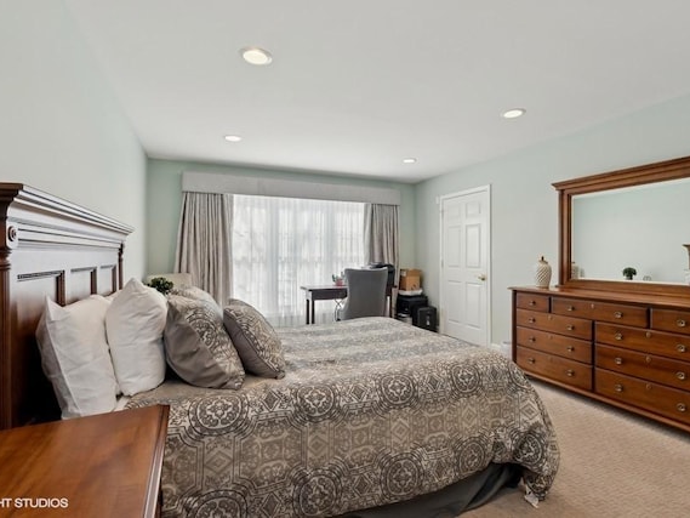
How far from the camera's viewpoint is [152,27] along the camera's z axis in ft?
6.32

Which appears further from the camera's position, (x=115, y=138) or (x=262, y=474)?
(x=115, y=138)

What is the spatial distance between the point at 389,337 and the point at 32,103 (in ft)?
6.99

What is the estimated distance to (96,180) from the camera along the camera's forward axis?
220 cm

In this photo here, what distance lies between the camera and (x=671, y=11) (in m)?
1.75

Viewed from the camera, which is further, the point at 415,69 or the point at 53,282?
the point at 415,69

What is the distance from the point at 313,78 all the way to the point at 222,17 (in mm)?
734

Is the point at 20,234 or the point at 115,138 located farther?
the point at 115,138

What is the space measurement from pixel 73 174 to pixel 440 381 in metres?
2.08

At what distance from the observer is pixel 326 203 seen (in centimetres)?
545

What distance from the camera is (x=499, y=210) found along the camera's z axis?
4.31 m

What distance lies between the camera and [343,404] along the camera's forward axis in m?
1.51

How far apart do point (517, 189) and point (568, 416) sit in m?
2.44

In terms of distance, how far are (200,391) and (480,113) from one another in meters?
2.94

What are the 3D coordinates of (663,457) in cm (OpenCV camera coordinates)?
(194, 121, 213)

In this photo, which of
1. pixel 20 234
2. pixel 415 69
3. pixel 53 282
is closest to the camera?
pixel 20 234

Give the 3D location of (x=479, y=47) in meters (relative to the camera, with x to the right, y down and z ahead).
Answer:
(0.79, -1.23, 2.07)

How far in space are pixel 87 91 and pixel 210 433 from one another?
1.98m

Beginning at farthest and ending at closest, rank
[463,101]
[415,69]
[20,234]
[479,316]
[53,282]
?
[479,316]
[463,101]
[415,69]
[53,282]
[20,234]

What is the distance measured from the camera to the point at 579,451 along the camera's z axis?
2.22 metres

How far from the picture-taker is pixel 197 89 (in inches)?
103

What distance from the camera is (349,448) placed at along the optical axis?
150 centimetres

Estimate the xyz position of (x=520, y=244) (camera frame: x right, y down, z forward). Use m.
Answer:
(2.00, -0.16, 4.02)
